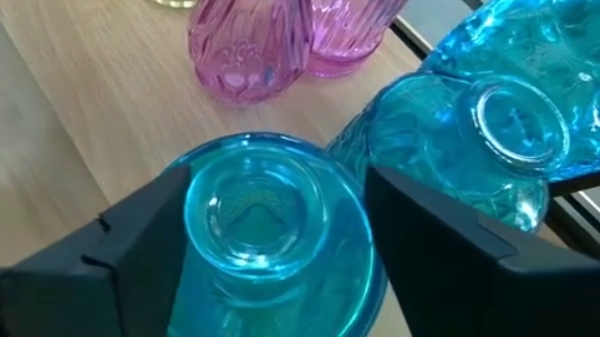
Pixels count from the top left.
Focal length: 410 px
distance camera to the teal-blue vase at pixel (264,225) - 10.9 centimetres
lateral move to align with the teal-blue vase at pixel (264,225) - left by 0.4 centimetres
